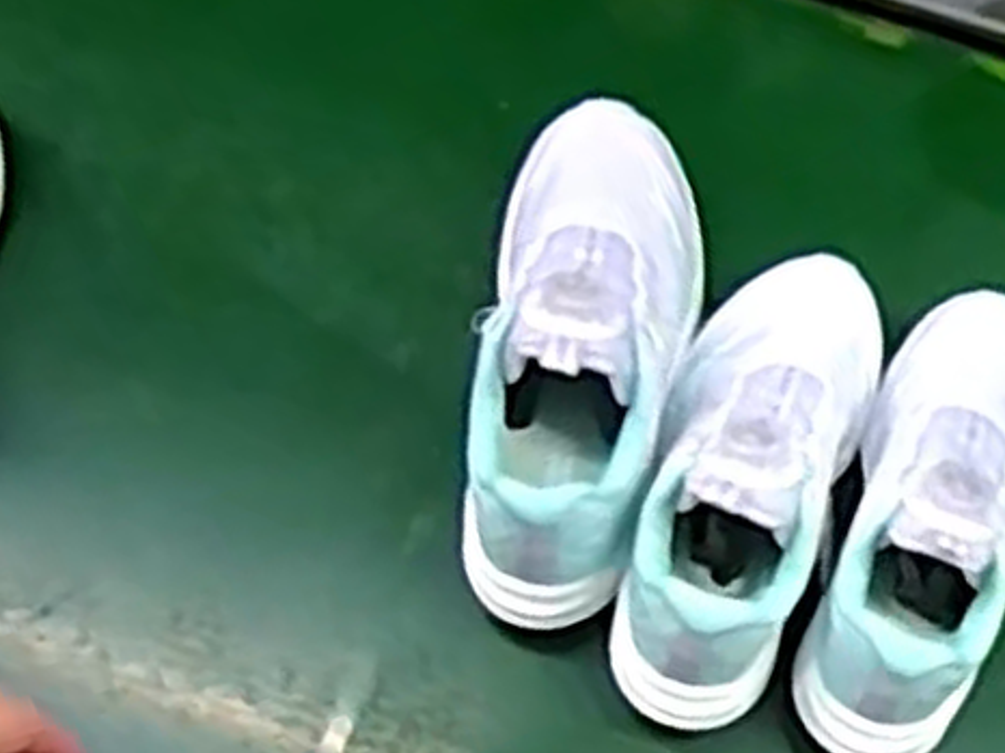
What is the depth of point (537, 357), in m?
0.688
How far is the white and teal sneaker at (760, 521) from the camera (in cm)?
72.5
